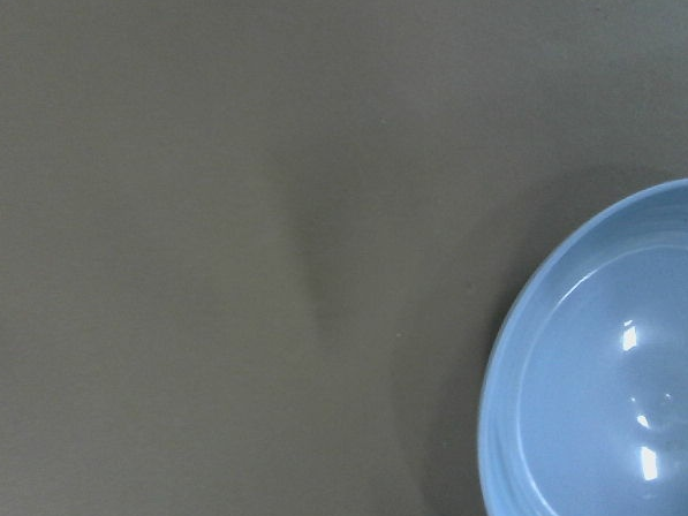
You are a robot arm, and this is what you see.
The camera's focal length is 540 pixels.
the spot at pixel (4, 157) camera depth: 0.194 m
distance camera to the spot at pixel (193, 385): 0.210 m
farther object (the spot at pixel (588, 10) | the spot at pixel (20, 234)): The spot at pixel (588, 10)
3D distance between the spot at pixel (193, 385) and the spot at pixel (4, 157): 0.109 m
